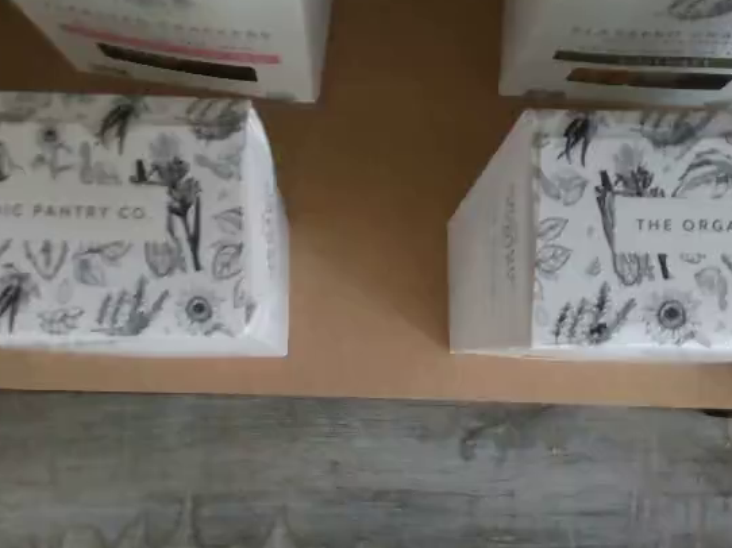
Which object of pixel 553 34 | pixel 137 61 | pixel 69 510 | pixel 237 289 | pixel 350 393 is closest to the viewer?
pixel 237 289

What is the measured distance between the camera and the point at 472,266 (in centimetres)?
31.2

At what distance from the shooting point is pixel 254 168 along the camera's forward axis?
8.50 inches

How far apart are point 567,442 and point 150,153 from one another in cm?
32.9

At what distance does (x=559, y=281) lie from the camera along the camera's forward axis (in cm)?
21.1

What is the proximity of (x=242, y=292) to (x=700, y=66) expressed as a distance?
0.25 metres

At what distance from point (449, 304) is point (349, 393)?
6.5 centimetres

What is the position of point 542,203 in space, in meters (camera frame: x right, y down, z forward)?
(0.046, -0.018, 0.213)

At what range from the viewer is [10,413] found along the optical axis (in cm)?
45.0

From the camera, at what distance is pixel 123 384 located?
1.274ft

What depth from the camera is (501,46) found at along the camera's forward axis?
0.41 m

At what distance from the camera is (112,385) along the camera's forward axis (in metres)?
0.39

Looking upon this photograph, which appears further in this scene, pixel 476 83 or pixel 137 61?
pixel 476 83

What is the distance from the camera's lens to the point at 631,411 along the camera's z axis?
466mm

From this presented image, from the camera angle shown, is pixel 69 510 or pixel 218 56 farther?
pixel 69 510

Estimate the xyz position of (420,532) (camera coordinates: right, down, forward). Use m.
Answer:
(0.030, 0.142, 0.450)

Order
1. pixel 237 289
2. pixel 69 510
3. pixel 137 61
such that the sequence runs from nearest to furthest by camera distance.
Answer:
pixel 237 289, pixel 137 61, pixel 69 510

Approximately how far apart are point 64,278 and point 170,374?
18.7 cm

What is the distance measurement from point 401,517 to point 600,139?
0.29m

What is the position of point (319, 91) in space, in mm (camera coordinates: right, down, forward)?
(-23, -89, 396)

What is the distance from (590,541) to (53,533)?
293 mm

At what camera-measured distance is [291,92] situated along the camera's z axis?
15.17 inches
